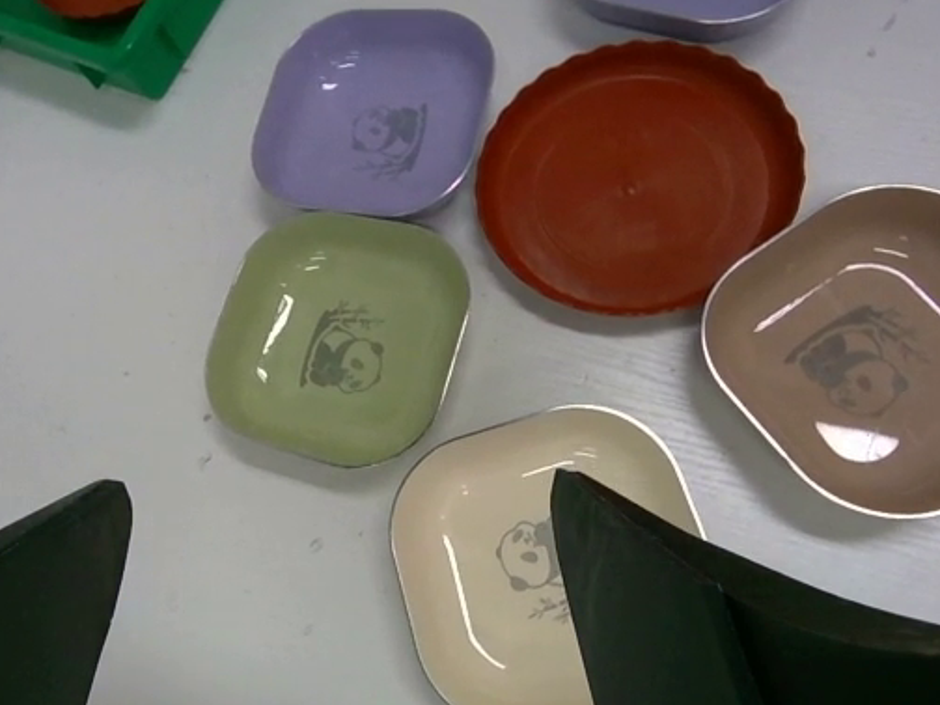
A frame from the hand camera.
> Measuring sideways from the tan-pink plate at (829,327), which edge of the frame, left or right, could a ruler reach only in the longest distance?
Left
> If I push the red plate at (636,168) from its left side, will it move toward the centre or away from the centre of the photo?
Away from the centre
